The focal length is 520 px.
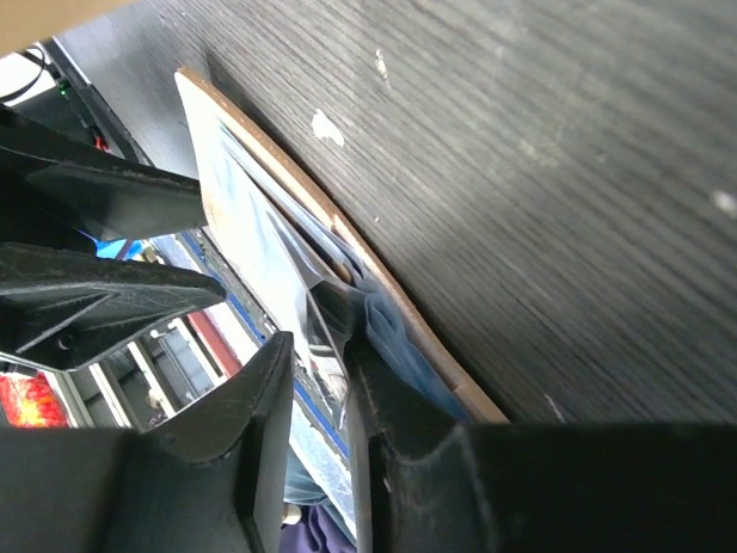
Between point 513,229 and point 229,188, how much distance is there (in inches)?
4.21

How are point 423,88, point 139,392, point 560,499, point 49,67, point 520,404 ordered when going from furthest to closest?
1. point 139,392
2. point 49,67
3. point 520,404
4. point 423,88
5. point 560,499

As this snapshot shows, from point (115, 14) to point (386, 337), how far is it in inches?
6.56

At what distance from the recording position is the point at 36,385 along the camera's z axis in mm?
3748

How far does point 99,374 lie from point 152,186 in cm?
431.3

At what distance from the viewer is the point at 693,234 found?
0.158ft

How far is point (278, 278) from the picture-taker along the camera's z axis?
16.6 centimetres

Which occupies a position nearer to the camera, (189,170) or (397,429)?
(397,429)

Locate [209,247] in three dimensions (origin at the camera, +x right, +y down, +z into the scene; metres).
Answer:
(-0.105, -0.019, 0.334)

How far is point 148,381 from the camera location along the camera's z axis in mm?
3915

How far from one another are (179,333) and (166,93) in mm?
4123

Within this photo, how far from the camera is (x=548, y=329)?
74 millimetres

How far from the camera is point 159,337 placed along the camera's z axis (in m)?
4.04

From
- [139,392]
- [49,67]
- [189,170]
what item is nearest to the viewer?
[189,170]

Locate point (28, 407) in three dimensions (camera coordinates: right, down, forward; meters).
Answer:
(-2.550, 0.986, 3.645)

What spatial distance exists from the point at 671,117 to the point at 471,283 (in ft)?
0.14

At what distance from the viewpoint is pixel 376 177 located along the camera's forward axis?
0.299ft

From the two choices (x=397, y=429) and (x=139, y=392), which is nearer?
(x=397, y=429)

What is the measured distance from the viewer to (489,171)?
0.07m

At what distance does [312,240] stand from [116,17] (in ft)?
0.44

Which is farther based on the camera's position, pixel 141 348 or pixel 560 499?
pixel 141 348

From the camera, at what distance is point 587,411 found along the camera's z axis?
7.8 centimetres

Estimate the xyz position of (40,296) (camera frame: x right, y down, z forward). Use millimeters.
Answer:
(-112, 7, 167)
